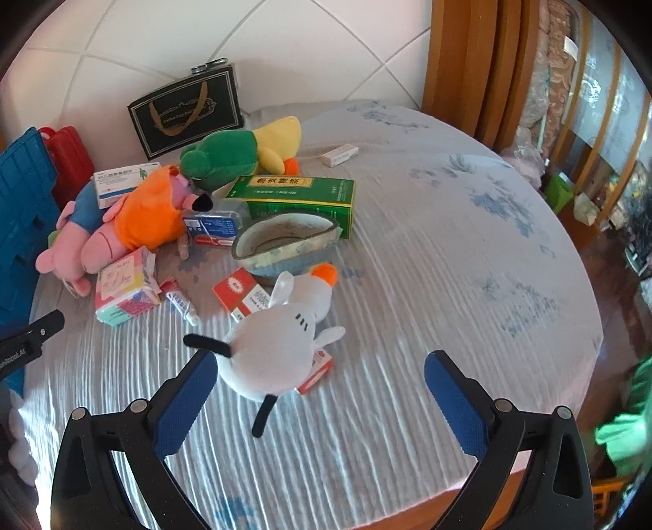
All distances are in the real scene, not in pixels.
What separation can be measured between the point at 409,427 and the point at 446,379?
134mm

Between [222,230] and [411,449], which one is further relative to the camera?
[222,230]

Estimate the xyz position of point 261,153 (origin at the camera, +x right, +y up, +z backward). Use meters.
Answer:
(-0.083, 0.175, -0.315)

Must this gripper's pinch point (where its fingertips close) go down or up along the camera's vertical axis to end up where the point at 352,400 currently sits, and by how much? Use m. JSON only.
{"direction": "down", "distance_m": 0.068}

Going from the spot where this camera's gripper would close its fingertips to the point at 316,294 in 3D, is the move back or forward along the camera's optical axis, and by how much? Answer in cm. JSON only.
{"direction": "forward", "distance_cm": 7.8}

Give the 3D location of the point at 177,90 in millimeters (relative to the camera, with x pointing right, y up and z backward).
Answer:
(-333, 434, -389)

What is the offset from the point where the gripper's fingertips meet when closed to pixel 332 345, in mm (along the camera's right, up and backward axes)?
(10, -25, -98)

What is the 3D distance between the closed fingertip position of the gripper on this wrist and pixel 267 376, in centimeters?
5.0

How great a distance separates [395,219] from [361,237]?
0.199ft

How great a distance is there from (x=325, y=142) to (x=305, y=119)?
0.163 metres

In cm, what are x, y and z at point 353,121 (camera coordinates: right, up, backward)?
(7.9, 37.8, -51.8)

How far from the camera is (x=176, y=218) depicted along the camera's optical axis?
9.92 inches

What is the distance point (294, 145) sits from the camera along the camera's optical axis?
0.340 metres

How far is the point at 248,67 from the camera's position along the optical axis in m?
0.487

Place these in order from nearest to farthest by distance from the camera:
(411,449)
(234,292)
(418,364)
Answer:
(411,449), (418,364), (234,292)

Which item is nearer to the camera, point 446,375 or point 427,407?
point 446,375

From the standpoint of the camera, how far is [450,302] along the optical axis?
24.4 centimetres

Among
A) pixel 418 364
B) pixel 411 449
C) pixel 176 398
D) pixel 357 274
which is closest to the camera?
pixel 176 398

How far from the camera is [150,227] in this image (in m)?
0.244

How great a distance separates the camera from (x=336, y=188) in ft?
0.901

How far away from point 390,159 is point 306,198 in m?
0.234

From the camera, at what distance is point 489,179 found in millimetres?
378

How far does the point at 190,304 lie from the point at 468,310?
302 mm

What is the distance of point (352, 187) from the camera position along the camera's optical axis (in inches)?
10.77

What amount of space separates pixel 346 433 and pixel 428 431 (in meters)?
0.073

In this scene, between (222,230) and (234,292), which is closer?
(234,292)

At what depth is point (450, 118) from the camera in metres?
0.646
